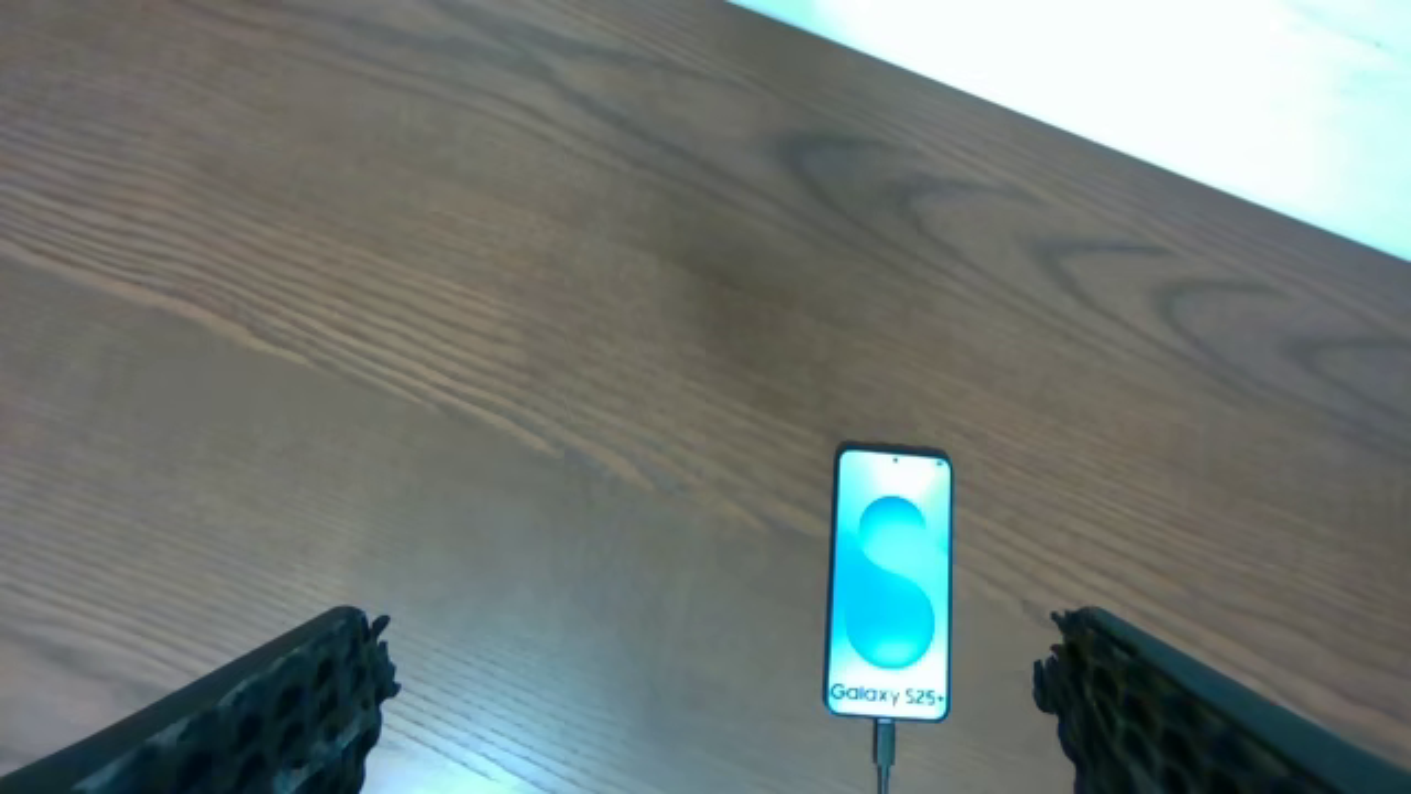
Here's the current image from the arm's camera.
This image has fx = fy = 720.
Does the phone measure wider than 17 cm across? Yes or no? No
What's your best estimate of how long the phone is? 16.1 cm
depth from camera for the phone 44.7 cm
